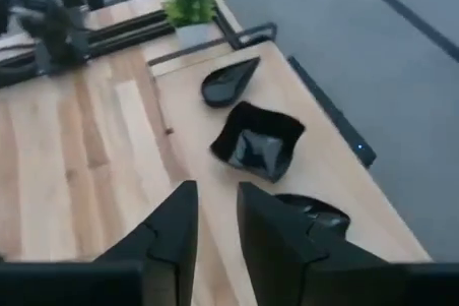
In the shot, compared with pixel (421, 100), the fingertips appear lower.
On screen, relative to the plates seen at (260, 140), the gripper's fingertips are lower.
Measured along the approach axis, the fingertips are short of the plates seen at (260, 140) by 0.283 m.
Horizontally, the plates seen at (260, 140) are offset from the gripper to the right.
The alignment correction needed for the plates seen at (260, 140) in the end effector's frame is 0.081 m to the right and 0.091 m down.
